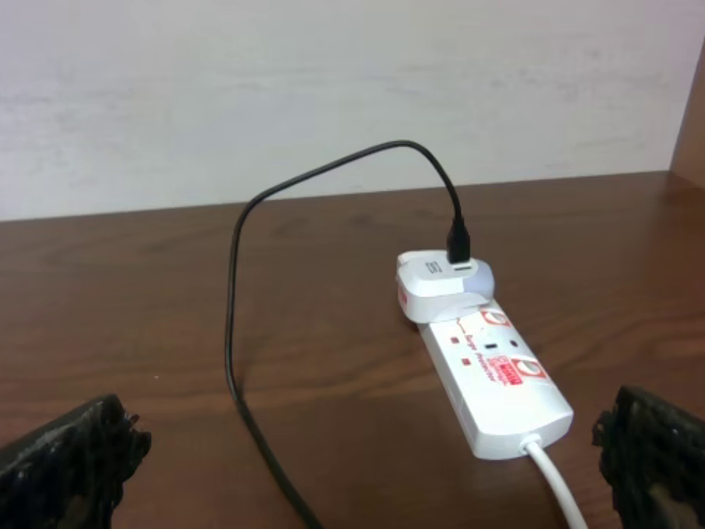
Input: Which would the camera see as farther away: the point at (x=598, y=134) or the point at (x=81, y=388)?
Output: The point at (x=598, y=134).
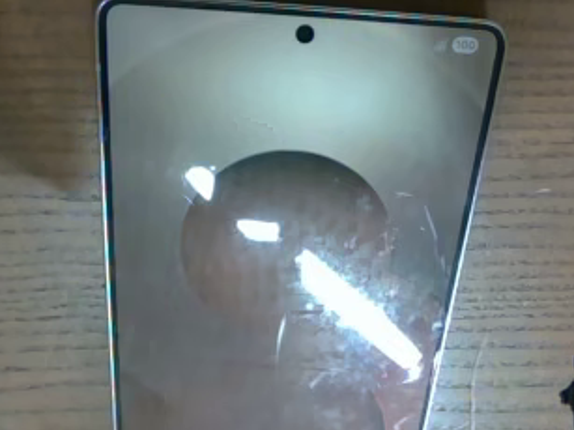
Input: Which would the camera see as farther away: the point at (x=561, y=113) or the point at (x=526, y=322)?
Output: The point at (x=526, y=322).
